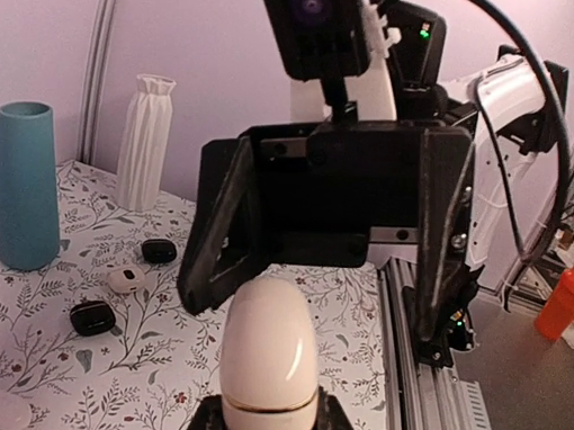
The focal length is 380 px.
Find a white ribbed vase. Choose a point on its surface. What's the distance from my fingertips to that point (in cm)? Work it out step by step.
Where the fingertips would meet: at (269, 411), depth ≈ 9.4 cm
White ribbed vase: at (145, 142), depth ≈ 61.6 cm
Ahead = object depth - fingertip depth = 61.6 - 9.4 = 52.2 cm
Right of the fingertips ≈ -20.6 cm
Down from the fingertips ≈ -17.8 cm
Distance = √(ahead² + right² + down²) = √(52.2² + (-20.6)² + (-17.8)²) = 58.9 cm
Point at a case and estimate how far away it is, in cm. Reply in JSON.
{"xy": [268, 359], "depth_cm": 7.4}
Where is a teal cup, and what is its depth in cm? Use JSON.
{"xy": [25, 185], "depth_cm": 40.1}
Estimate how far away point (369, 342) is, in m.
0.534
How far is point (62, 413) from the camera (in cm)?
30.4
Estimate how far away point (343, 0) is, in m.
0.118
